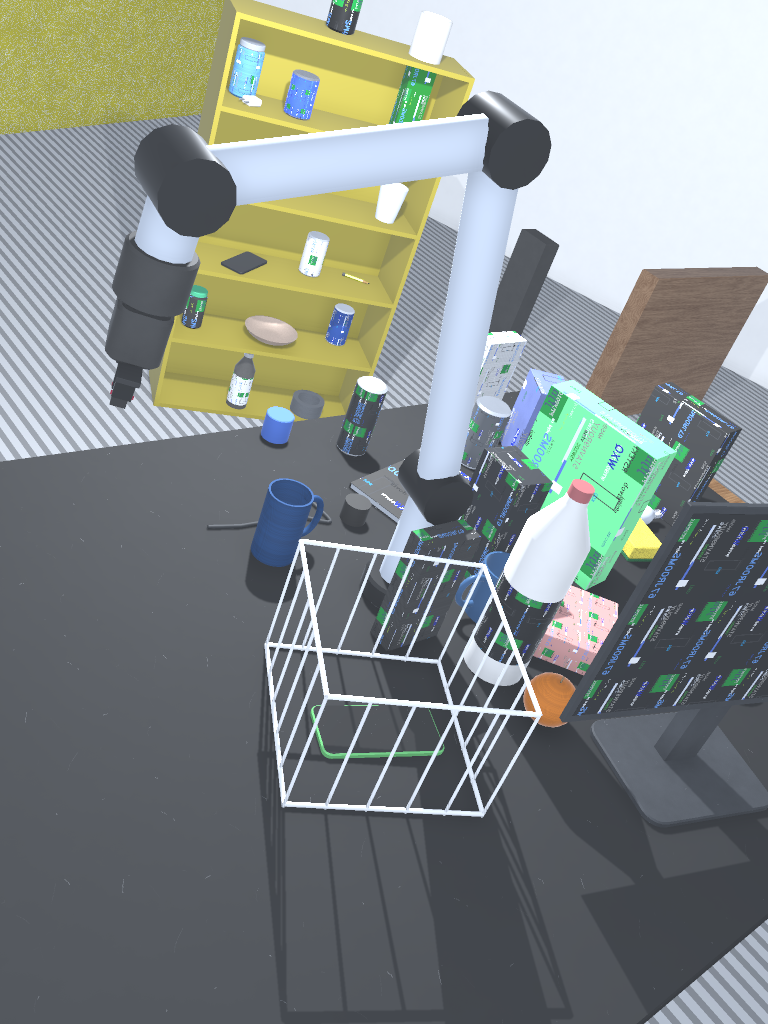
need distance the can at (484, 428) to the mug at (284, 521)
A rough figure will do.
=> My estimate is 0.5 m.
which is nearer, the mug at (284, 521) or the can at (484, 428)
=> The closer one is the mug.
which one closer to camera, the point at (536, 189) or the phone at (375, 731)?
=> The phone at (375, 731), it seems.
